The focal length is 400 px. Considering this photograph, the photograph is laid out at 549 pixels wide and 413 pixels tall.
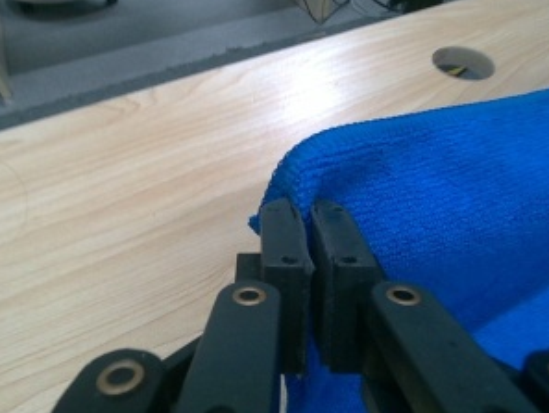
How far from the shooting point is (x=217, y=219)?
0.226 metres

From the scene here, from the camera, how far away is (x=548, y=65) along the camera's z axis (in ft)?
1.085

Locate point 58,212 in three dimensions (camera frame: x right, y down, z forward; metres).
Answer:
(-0.126, 0.003, 0.227)

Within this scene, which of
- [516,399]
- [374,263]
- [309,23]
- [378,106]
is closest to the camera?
[516,399]

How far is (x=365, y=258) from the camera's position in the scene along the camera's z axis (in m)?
0.079

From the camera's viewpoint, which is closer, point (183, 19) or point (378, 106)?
point (378, 106)

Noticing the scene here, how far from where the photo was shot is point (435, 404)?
0.050m

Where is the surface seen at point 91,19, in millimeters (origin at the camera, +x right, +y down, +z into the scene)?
(-705, -718, 1512)

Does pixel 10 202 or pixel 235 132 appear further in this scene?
pixel 235 132

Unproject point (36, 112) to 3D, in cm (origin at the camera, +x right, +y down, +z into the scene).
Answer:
(-72.0, -28.4, 117.8)

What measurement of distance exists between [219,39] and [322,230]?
1490mm

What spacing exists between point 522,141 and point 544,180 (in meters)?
0.018

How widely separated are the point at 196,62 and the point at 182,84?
112.9 cm

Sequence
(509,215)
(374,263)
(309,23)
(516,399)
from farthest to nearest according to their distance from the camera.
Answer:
(309,23) > (509,215) > (374,263) > (516,399)

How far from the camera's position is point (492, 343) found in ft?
0.605

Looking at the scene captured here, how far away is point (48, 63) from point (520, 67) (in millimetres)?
1445

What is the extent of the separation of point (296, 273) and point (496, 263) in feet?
0.398

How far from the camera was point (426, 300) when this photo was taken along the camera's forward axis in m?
0.069

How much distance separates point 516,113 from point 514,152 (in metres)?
0.019

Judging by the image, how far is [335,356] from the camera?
8.0 cm

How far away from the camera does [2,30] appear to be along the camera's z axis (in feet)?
4.794

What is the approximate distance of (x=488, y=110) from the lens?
16.0 centimetres

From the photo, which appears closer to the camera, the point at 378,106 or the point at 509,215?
the point at 509,215
